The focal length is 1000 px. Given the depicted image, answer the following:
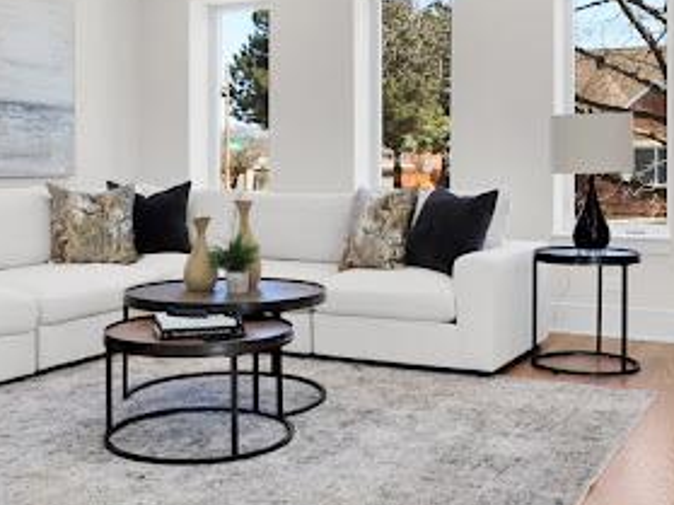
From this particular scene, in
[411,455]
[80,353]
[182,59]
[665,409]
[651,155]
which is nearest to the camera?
[411,455]

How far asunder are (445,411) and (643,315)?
6.99 ft

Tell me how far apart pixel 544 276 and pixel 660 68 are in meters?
1.36

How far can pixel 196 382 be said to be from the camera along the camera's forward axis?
437 cm

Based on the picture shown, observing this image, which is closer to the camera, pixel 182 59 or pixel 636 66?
pixel 636 66

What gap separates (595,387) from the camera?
4.43 m

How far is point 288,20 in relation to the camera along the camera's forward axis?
6.56 metres

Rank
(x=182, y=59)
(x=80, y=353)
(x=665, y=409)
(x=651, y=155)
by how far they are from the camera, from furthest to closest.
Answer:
(x=182, y=59) → (x=651, y=155) → (x=80, y=353) → (x=665, y=409)

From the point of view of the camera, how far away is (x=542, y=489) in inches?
121

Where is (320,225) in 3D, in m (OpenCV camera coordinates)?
(-0.09, -0.15, 5.53)

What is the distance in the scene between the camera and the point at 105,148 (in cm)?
684

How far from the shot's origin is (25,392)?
4.27 meters

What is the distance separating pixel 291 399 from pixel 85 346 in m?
1.26

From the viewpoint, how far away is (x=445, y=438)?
3610 mm

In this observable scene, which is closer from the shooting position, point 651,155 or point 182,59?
point 651,155

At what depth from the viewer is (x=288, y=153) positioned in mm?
6646

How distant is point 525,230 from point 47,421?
314 centimetres

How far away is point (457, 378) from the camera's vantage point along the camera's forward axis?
15.1ft

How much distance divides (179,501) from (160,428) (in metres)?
0.76

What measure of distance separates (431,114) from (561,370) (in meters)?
2.19

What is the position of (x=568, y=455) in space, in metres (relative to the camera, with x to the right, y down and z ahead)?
(0.78, 0.67, 3.42)

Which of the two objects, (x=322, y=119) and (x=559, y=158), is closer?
(x=559, y=158)

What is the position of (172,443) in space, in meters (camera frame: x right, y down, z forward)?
(-0.57, 0.65, 3.51)
